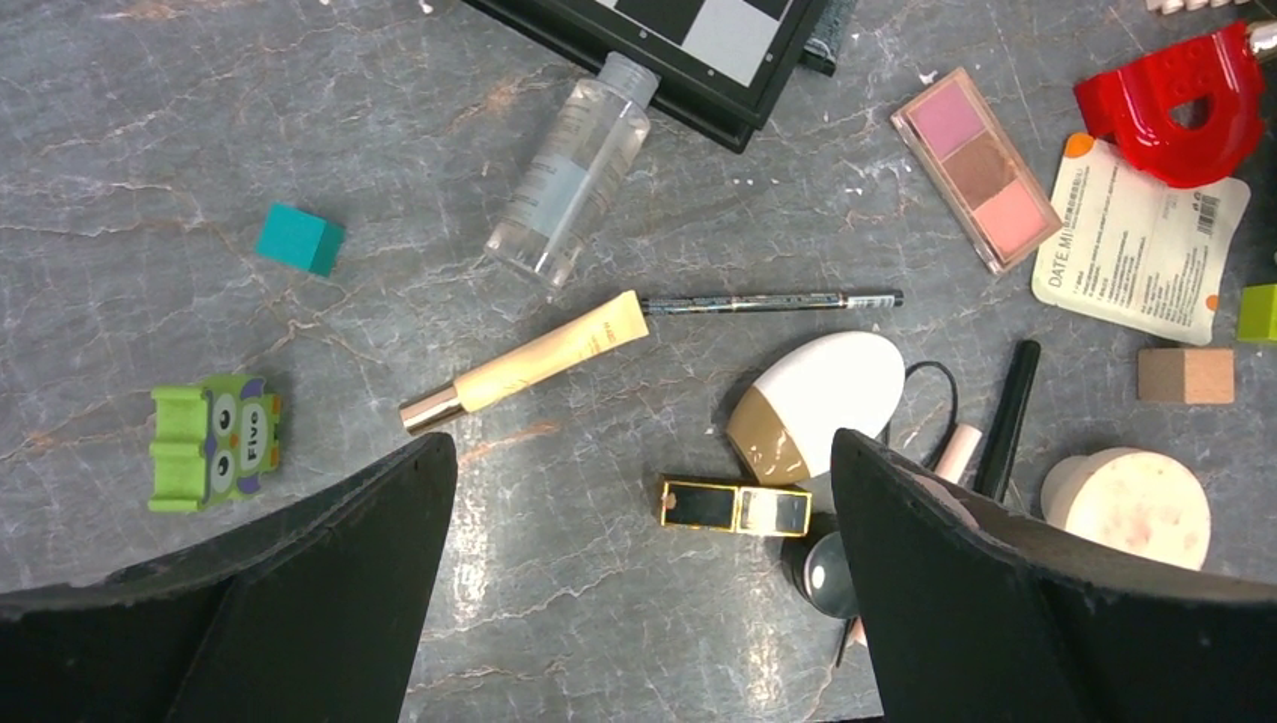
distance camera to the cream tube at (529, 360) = 312 millimeters.
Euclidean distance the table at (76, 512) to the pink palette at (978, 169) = 483 millimeters.
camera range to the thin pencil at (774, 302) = 335 millimeters.
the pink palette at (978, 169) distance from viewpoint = 351 millimeters.
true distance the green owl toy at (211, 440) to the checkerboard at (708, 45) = 271 millimeters.
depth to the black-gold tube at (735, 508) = 319 millimeters.
